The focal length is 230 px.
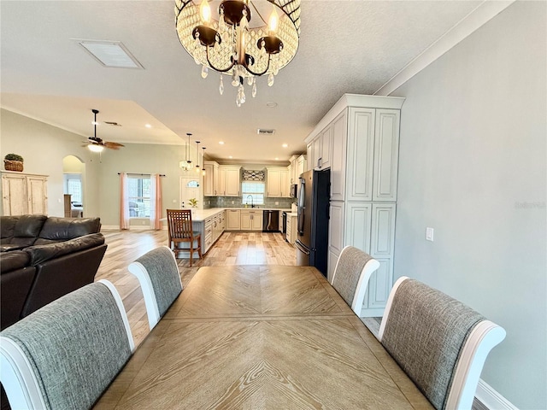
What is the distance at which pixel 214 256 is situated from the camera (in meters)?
5.06

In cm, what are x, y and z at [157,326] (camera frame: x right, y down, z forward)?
(-51, 54, 101)

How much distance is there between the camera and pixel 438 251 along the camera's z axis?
1.99m

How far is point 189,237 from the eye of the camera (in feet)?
14.5

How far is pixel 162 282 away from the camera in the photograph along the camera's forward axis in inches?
49.2

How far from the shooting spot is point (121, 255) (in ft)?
16.1

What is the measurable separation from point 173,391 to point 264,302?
637 millimetres

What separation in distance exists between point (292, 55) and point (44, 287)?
9.73ft

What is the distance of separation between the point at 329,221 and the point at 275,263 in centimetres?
192

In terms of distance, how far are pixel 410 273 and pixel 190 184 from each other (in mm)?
7290

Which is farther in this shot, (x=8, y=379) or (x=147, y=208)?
(x=147, y=208)

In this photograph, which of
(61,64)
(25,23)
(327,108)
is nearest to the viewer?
(25,23)

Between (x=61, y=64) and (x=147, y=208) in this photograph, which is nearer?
(x=61, y=64)

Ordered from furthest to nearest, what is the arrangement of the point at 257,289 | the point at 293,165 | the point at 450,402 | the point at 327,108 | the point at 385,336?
1. the point at 293,165
2. the point at 327,108
3. the point at 257,289
4. the point at 385,336
5. the point at 450,402

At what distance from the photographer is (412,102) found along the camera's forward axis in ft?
7.74

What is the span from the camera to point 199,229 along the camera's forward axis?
16.1ft

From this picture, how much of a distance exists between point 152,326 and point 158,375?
45cm

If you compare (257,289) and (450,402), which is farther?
(257,289)

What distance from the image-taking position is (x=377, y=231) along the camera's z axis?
103 inches

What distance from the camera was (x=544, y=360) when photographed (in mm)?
1242

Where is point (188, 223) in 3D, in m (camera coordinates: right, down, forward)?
(-1.61, 0.35, 4.33)

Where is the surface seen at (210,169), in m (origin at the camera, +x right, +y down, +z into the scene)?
(-2.20, -1.24, 8.05)

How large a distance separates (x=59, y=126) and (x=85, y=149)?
108 cm
